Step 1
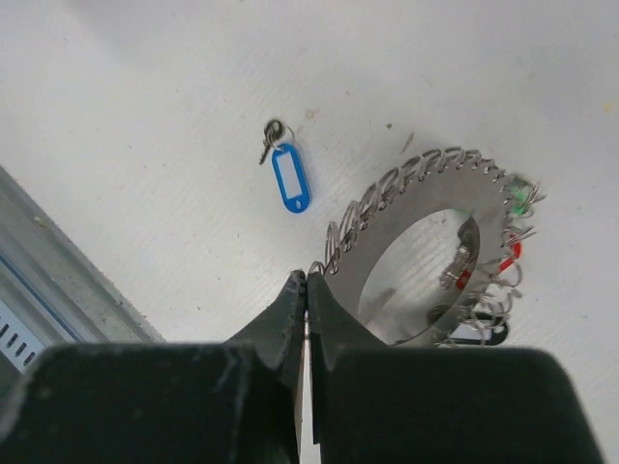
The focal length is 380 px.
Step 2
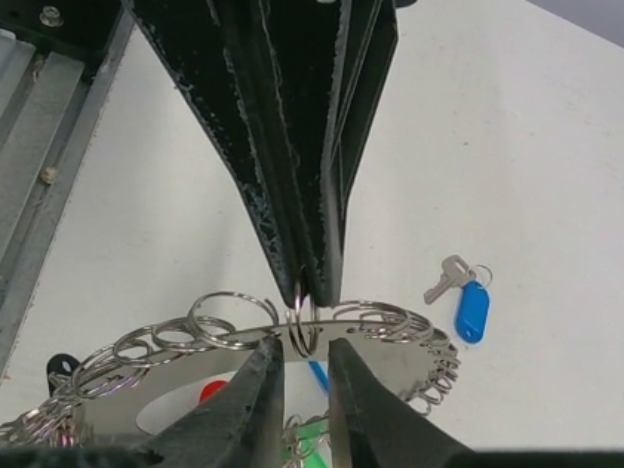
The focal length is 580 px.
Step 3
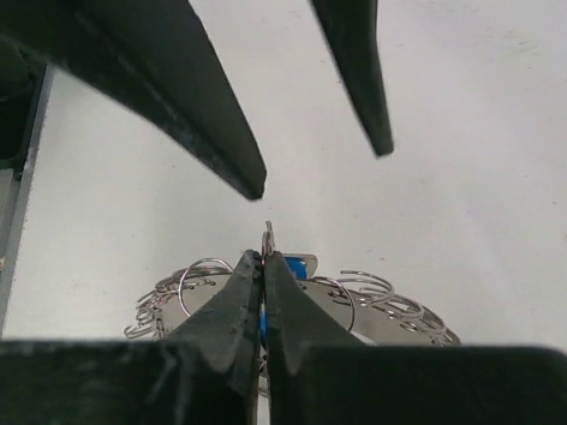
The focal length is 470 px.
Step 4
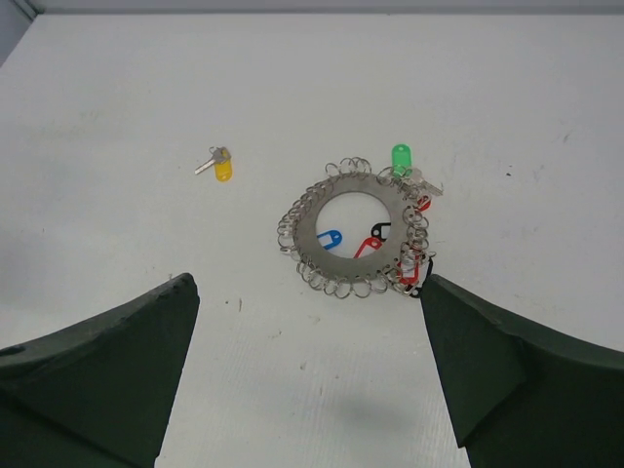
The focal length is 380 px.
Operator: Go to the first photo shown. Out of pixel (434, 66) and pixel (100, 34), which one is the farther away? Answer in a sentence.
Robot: Comparing pixel (100, 34) and pixel (434, 66), the more distant object is pixel (100, 34).
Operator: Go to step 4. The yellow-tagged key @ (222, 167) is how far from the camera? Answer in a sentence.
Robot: Along the camera's viewing axis, the yellow-tagged key @ (222, 167) is 50.3 cm out.
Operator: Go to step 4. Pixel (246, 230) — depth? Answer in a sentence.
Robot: Looking through the camera, pixel (246, 230) is about 46.1 cm away.
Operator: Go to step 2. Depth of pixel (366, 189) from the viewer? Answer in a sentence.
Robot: The estimated depth of pixel (366, 189) from the camera is 41.1 cm.
